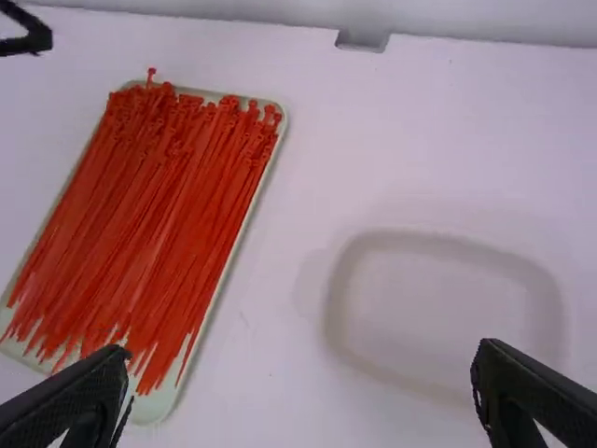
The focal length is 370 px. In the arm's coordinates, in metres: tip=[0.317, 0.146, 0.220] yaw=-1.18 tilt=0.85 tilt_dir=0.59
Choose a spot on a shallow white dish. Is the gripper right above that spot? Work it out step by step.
Shallow white dish: at (437, 308)
Where the gripper would land: (365, 369)
Gap right in the image ≈ 0.068 m
Gap up in the image ≈ 0.051 m
Image right, in the arm's axes = (cos(yaw), sin(yaw)) = (cos(-1.18), sin(-1.18)) = (0.381, -0.925)
Image up, in the arm's axes = (-sin(yaw), cos(yaw)) = (0.925, 0.381)
Move = gap right · image right + gap up · image up = 0.068 · (0.381, -0.925) + 0.051 · (0.925, 0.381) = (0.073, -0.043) m
New position = tip + move = (0.317, 0.146) + (0.073, -0.043) = (0.390, 0.103) m
Length of the move = √(0.073² + (-0.043)²) = 0.085 m
Lined up (within 0.02 m)? 0.085 ≥ 0.02, so no
